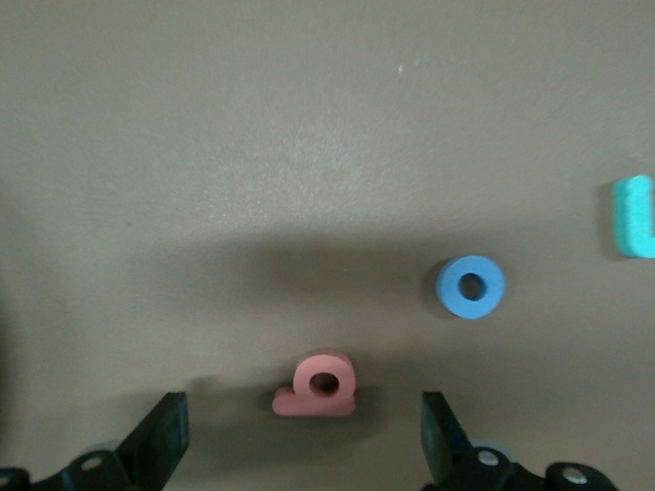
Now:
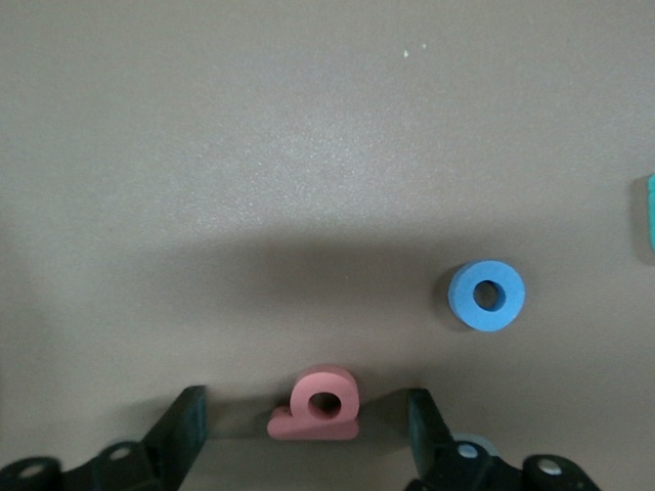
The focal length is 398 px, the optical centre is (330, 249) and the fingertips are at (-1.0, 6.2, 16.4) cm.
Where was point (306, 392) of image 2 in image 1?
[307, 373]
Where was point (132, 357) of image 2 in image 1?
[147, 341]
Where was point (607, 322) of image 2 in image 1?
[576, 311]
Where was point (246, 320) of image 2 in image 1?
[253, 308]
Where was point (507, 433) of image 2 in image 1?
[491, 412]
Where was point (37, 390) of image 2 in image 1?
[59, 371]
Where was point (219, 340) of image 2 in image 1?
[228, 326]
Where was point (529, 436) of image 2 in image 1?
[511, 415]
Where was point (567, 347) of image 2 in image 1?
[541, 333]
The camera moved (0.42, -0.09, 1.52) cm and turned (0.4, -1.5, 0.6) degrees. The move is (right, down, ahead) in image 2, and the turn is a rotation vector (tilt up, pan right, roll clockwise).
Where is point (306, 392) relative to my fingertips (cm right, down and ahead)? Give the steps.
Same point in image 1: (307, 373)
Lens distortion: small
With the camera's turn undone = (307, 373) rotated by (-0.4, 1.5, -0.6) degrees = (319, 376)
Disparity in y = 376 - 392 = -16 px
Pixels from centre = 376 - 249 = 127 px
Depth = (focal length × move down - pixels from centre × move ahead) / disparity = (398 × (-0.09) - 127 × 1.52) / (-16) = (-35.82 - 193.04) / (-16) = -228.86 / (-16) = 14.3 cm
Right of the camera = (x - centre x) × depth / focal length = (306 - 330) × 14.3 / 398 = -0.9 cm
Down from the camera = (y - centre y) × depth / focal length = (392 - 249) × 14.3 / 398 = 5.1 cm
From the fingertips = (right, down, depth) - fingertips = (-0.9, 5.1, 14.3) - (-1.0, 6.2, 16.4) = (0.1, -1.1, -2.1) cm
Would closing now pinch that exact spot? maybe
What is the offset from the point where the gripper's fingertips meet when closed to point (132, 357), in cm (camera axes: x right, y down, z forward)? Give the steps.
Same point in image 1: (147, 341)
Lens distortion: small
With the camera's turn undone = (147, 341) rotated by (-0.4, 1.5, -0.6) degrees = (160, 345)
Disparity in x = 160 - 132 = 28 px
Pixels from centre = 160 - 330 = -170 px
Depth = (focal length × move right - pixels from centre × move ahead) / disparity = (398 × 0.42 - (-170) × 1.52) / 28 = (167.16 - (-258.4)) / 28 = 425.56 / 28 = 15.2 cm
Right of the camera = (x - centre x) × depth / focal length = (132 - 330) × 15.2 / 398 = -7.6 cm
Down from the camera = (y - centre y) × depth / focal length = (357 - 249) × 15.2 / 398 = 4.1 cm
From the fingertips = (right, down, depth) - fingertips = (-7.6, 4.1, 15.2) - (-1.0, 6.2, 16.4) = (-6.6, -2.1, -1.2) cm
Would closing now pinch that exact spot? no
